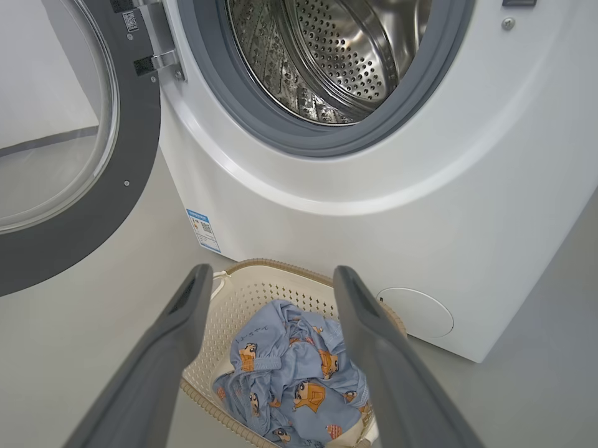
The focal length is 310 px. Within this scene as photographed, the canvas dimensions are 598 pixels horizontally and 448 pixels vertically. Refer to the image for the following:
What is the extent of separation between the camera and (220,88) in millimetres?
405

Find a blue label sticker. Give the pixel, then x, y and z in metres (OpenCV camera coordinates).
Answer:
(203, 228), at (-0.203, 0.011, 0.637)

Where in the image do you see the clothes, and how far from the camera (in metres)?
(295,379), 0.396 metres

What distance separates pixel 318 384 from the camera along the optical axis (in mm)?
396

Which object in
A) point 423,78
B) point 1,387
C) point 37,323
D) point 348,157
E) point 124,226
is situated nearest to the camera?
point 423,78

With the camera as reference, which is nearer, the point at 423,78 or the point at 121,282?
the point at 423,78

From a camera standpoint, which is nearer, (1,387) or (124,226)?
(1,387)

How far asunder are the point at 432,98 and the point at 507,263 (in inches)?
7.20

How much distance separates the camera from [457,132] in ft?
0.967

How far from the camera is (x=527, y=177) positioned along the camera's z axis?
0.274m

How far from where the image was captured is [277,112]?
16.67 inches

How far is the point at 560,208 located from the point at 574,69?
113 millimetres

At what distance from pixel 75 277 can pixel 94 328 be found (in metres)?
0.182

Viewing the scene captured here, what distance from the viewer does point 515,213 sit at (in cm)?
29.8

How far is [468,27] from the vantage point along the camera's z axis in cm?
24.6

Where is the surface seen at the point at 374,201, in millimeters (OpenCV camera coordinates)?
(90, -26, 383)

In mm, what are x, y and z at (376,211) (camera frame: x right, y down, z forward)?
(90, -14, 378)

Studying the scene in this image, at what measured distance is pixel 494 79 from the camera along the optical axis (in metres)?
0.257

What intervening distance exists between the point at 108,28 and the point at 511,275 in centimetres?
52.6
